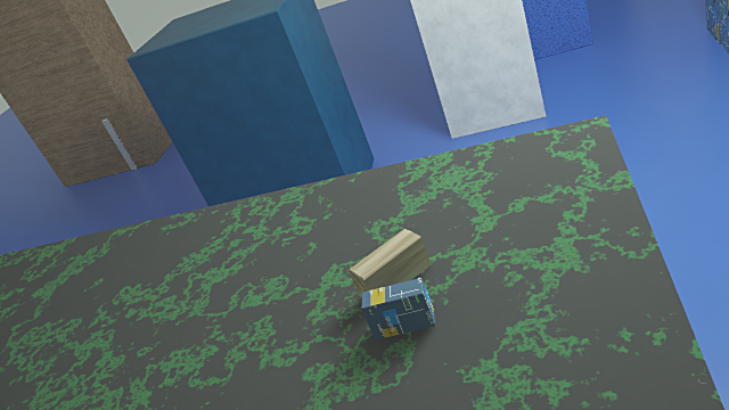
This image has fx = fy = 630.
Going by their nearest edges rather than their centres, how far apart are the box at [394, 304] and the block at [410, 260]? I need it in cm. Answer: 2.3
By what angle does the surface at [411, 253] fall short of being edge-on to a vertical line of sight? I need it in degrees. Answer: 1
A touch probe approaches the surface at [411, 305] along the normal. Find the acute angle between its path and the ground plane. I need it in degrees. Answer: 0
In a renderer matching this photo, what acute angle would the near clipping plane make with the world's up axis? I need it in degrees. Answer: 30
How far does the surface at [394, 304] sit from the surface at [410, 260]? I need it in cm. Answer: 8.9
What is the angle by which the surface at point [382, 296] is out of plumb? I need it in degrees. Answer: 89
